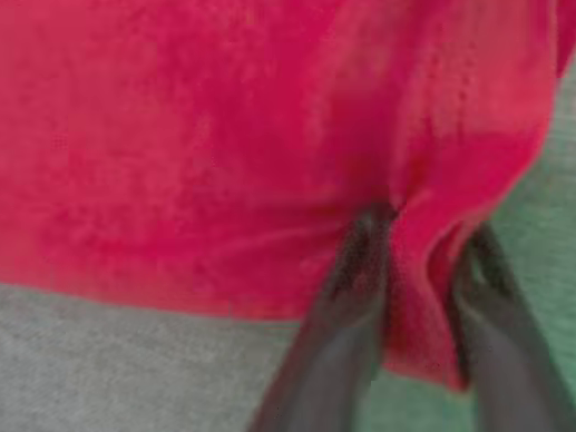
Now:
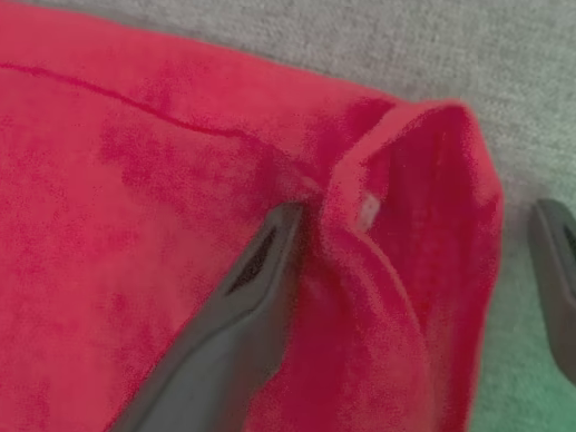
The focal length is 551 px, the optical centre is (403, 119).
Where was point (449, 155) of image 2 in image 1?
moved
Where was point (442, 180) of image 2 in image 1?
moved
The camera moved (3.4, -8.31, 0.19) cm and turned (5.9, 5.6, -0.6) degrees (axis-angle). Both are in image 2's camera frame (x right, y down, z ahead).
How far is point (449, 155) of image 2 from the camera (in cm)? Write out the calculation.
In image 1: it moved, so can't triangulate
Depth ≈ 9.7 cm
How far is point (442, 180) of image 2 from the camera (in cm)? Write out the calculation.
In image 1: it moved, so can't triangulate
Depth ≈ 9.8 cm
